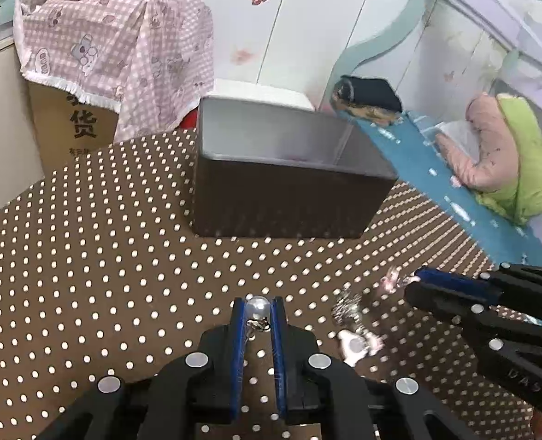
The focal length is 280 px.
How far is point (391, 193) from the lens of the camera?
316 mm

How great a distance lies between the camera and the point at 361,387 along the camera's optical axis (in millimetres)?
60

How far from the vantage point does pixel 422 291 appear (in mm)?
150

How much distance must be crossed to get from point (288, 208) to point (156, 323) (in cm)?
11.5

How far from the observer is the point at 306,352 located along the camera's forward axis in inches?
3.15

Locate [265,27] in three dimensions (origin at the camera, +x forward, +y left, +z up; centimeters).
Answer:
(121.9, 1.7, 99.0)

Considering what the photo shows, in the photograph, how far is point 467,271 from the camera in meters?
0.256

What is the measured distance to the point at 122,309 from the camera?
14.7 centimetres

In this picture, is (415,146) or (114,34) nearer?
(114,34)

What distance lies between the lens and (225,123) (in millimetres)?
237

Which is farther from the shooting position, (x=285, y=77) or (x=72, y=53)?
(x=285, y=77)

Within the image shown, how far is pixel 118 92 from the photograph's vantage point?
0.618 m

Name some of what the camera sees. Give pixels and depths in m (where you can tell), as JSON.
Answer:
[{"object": "brown dotted table", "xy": [75, 295], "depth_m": 0.142}, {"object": "pearl earring", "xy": [259, 307]}, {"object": "blue sheet", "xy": [444, 184], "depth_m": 1.097}, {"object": "dark open box", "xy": [287, 170], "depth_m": 0.172}, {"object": "pink checked cloth", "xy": [112, 46], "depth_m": 0.545}]

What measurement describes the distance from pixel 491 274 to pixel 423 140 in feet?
5.017

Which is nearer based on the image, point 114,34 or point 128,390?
point 128,390

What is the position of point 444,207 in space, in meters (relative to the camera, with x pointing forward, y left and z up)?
(0.950, -0.664, 0.054)

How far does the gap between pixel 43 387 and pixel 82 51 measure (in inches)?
32.21

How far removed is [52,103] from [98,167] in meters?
0.769
